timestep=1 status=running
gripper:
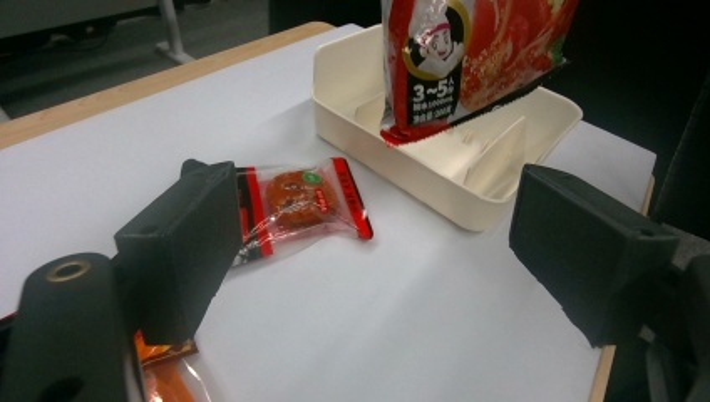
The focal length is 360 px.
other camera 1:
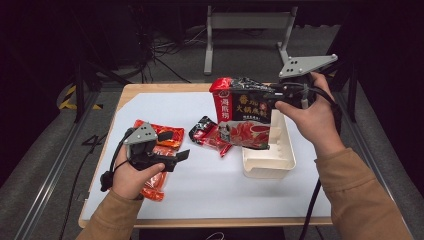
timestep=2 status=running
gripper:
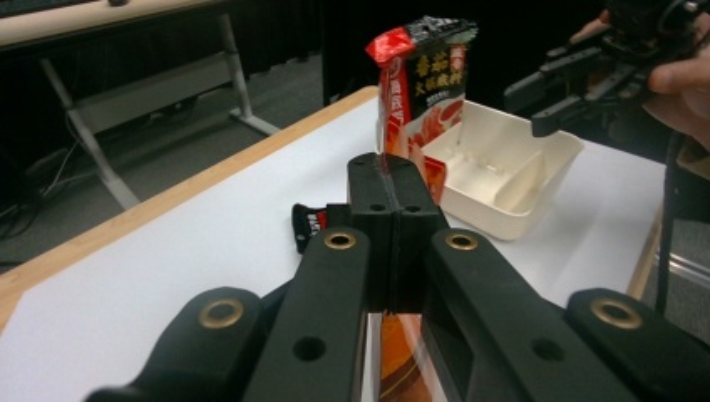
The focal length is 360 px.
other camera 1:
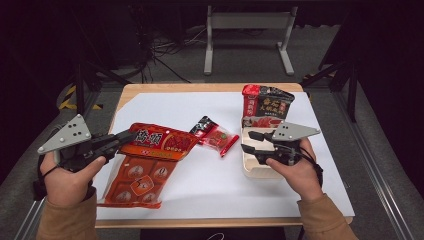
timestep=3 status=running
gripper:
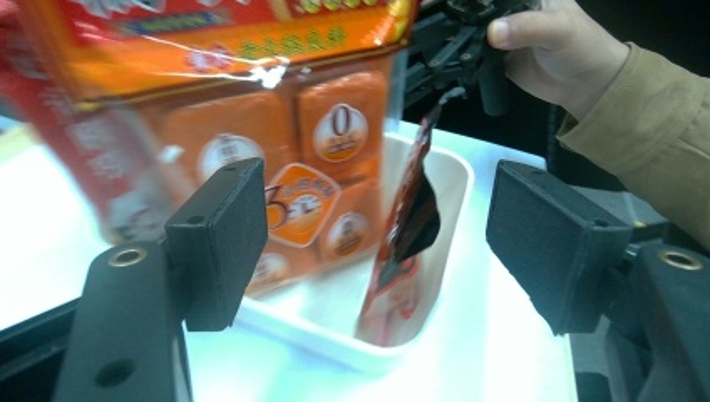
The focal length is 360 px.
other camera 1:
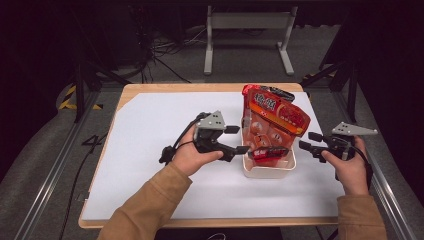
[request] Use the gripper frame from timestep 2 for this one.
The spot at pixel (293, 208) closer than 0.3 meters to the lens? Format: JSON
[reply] {"answer": false}
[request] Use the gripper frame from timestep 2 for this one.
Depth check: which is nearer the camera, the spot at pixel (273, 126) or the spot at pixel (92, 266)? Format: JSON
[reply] {"answer": "spot at pixel (92, 266)"}
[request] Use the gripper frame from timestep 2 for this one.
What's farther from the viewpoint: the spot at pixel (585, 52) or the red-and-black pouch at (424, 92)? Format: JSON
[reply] {"answer": "red-and-black pouch at (424, 92)"}
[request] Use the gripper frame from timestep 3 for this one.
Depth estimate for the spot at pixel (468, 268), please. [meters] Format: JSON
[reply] {"answer_m": 0.307}
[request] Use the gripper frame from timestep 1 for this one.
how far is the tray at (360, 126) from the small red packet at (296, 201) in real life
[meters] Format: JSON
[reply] {"answer_m": 0.095}
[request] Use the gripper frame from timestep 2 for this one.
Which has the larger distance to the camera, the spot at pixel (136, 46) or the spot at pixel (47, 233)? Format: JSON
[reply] {"answer": "spot at pixel (136, 46)"}
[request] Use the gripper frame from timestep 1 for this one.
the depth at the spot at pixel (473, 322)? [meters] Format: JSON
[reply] {"answer_m": 0.270}
